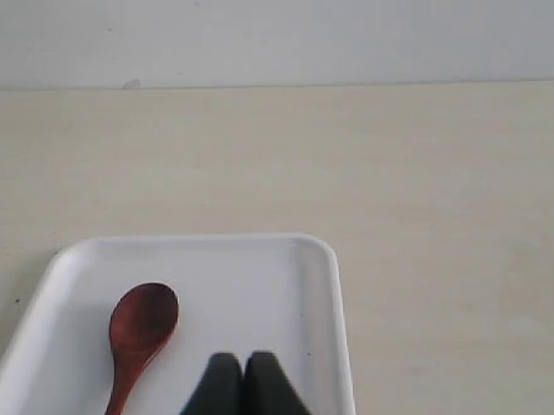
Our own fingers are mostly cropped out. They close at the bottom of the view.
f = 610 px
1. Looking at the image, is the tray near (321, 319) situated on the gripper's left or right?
Right.
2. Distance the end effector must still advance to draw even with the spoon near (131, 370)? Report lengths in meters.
About 0.190 m.
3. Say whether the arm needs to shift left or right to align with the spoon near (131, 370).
Left.
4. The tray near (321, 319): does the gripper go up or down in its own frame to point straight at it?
Down.
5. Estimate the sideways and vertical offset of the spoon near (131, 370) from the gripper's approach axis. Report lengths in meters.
Left: 0.063 m, then down: 0.119 m.
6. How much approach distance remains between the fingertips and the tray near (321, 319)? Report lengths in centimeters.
About 22.8 cm.
